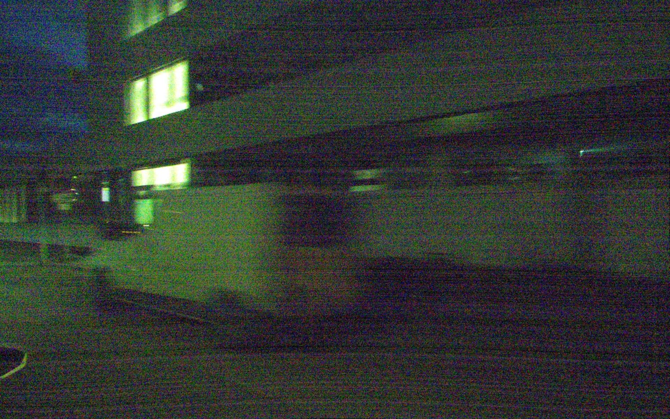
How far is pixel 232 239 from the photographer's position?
3963 mm

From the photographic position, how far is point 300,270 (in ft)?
12.6

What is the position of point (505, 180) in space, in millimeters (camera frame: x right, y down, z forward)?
(3787, -762, 7637)

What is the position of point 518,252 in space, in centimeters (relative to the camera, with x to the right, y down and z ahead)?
(397, 76, 743)

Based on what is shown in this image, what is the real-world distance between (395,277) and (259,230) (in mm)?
3946

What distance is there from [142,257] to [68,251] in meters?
13.4

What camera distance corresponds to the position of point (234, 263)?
154 inches

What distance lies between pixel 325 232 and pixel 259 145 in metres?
6.87

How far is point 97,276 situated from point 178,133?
7.88m

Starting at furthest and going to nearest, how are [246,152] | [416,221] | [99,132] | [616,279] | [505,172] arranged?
[99,132]
[246,152]
[416,221]
[505,172]
[616,279]

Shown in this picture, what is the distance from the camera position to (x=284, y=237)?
3672mm

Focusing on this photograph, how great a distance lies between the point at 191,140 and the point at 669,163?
41.5 feet

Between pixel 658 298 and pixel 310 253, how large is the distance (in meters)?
4.97

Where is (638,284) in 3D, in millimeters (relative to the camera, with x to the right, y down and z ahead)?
(4975, 1083, 5629)

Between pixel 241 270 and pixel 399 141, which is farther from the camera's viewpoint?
pixel 399 141

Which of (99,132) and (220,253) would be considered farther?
(99,132)

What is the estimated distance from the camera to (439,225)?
8.37 m

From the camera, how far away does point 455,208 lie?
26.8 feet

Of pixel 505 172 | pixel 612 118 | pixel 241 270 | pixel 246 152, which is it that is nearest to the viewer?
pixel 241 270

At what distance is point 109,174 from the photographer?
15.8 meters

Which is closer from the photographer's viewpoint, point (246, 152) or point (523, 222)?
point (523, 222)

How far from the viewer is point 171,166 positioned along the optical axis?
506 inches

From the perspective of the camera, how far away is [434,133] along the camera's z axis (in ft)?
25.0
